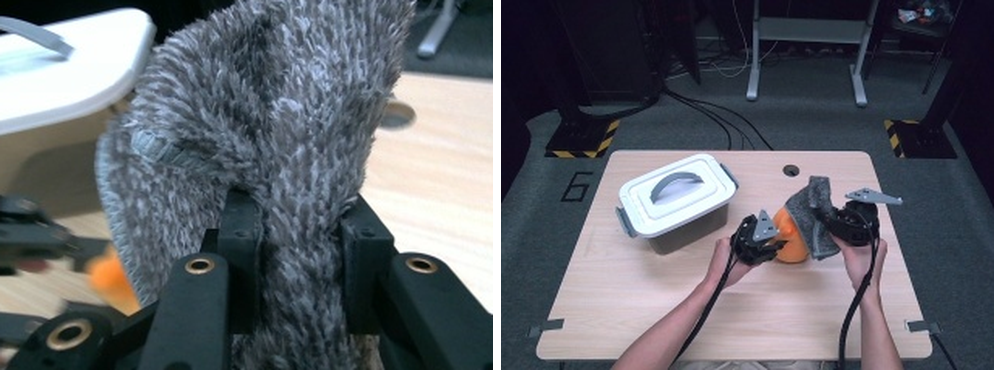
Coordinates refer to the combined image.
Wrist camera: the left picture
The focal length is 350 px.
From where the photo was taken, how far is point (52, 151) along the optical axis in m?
0.448

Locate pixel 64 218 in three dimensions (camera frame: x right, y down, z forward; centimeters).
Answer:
(-18.5, 3.4, 36.3)

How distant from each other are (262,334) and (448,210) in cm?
26.0

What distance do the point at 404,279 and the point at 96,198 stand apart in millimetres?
358

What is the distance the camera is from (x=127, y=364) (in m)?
0.063

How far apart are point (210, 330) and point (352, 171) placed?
0.167 feet

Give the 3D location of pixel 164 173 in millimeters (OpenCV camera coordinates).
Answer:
(-23, -3, 99)

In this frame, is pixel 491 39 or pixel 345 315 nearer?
pixel 345 315

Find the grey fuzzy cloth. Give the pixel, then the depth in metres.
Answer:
[273, 98], 0.090 metres

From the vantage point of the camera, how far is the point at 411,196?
0.298 meters

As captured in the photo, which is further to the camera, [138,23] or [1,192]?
[1,192]

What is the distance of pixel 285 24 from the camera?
3.59 inches

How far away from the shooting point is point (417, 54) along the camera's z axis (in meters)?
1.552

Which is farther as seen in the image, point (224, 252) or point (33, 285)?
point (33, 285)

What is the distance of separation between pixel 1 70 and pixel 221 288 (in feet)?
1.105

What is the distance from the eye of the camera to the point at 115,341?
6.4 centimetres

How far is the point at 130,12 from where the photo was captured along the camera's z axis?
1.163 feet

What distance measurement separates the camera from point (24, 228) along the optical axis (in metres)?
0.167
